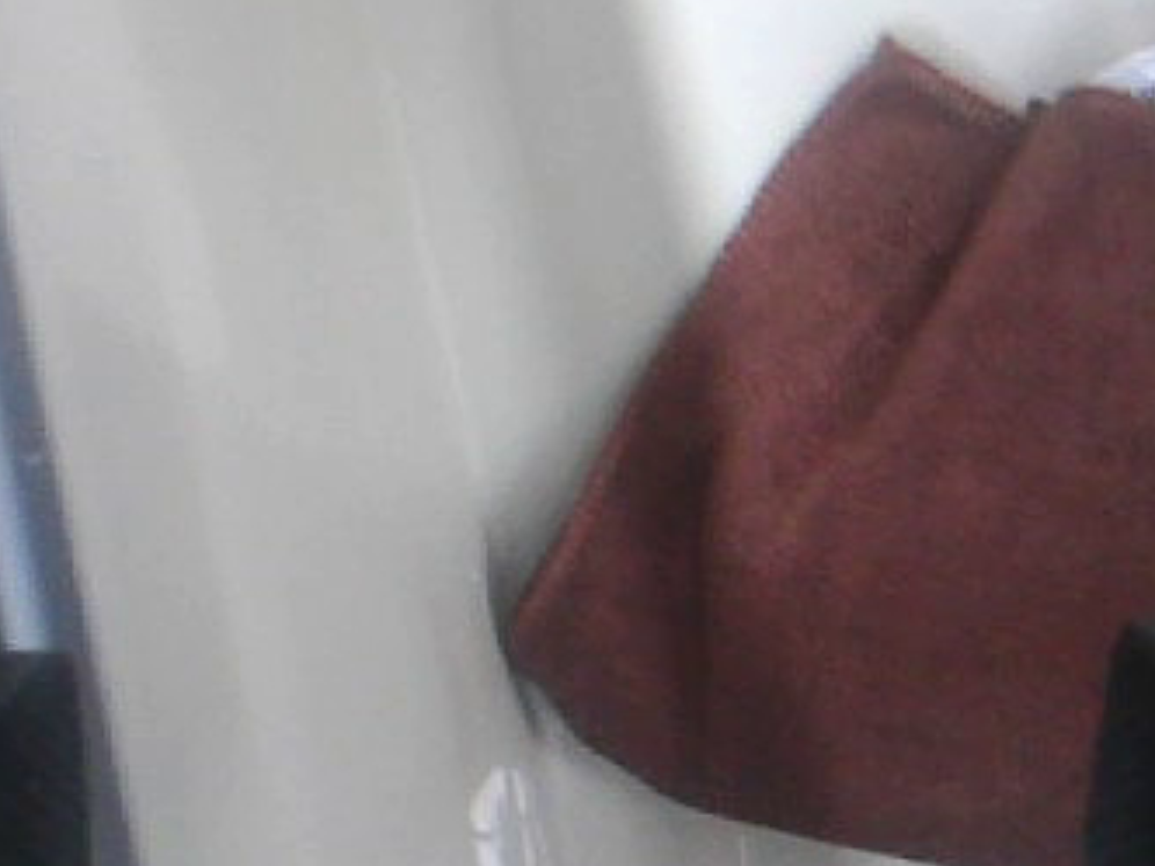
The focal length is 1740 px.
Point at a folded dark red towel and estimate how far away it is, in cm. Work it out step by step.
Position in the image: (993, 516)
Edge pixels: (906, 856), (1065, 100)
Span in the image = sqrt((1065 - 906)^2 + (856 - 100)^2) = 773 px
Real span ≈ 15.3 cm
Depth = focal length * real span / span in the image = 1740 * 15.3 / 773 = 34.4 cm
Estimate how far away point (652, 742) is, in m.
0.357
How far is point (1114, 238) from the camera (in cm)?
34.2
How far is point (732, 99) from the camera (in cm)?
38.7
